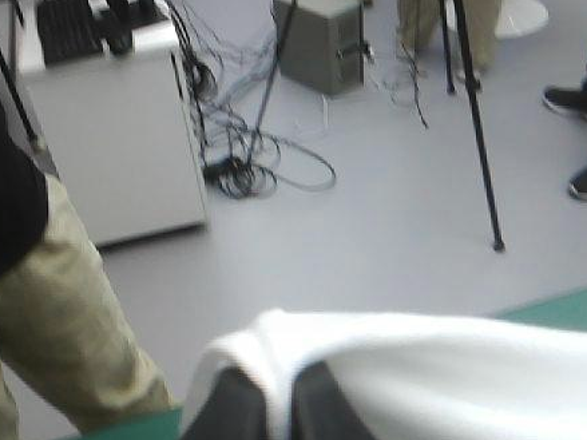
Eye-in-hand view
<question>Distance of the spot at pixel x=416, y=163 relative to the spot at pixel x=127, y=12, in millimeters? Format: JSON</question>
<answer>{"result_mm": 974}</answer>
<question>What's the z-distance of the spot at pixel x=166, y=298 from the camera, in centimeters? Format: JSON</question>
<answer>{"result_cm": 172.9}</answer>
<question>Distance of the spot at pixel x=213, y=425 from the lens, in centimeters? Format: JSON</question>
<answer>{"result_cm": 8.8}</answer>
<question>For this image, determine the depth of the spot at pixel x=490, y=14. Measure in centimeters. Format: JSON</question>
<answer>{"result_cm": 208.6}</answer>
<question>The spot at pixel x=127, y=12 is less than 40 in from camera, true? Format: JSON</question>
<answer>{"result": false}</answer>
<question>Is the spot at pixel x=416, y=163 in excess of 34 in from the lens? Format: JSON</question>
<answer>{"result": true}</answer>
